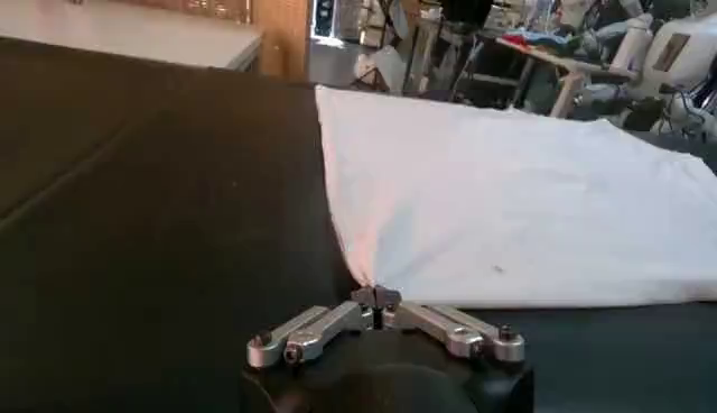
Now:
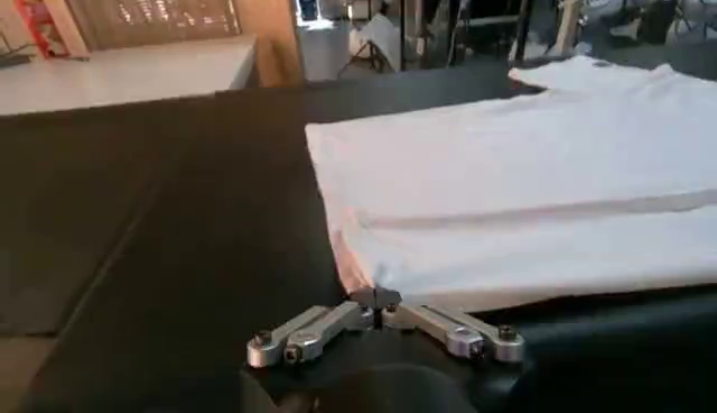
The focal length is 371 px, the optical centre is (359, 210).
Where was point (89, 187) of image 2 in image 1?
[28, 125]
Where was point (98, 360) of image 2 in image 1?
out of view
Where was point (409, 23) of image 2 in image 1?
[417, 61]
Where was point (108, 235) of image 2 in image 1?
[31, 182]
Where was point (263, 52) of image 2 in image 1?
[270, 47]
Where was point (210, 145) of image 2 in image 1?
[187, 115]
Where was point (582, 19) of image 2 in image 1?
[577, 98]
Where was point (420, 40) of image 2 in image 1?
[424, 80]
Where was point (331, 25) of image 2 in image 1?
[341, 44]
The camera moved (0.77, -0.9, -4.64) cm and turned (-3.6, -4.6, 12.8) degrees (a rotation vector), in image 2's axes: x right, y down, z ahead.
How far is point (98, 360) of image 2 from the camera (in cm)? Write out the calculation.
Same point in image 1: out of view, so can't triangulate
Depth by eye ≈ 24.2 cm
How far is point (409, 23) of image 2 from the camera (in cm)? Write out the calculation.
Same point in image 1: (417, 61)
Lens distortion: small
With the camera's turn undone = (417, 61) rotated by (3.6, 4.6, -12.8) degrees = (411, 18)
Parallax in y = 18 - 23 = -5 px, too small to triangulate
Depth by eye ≈ 340.5 cm
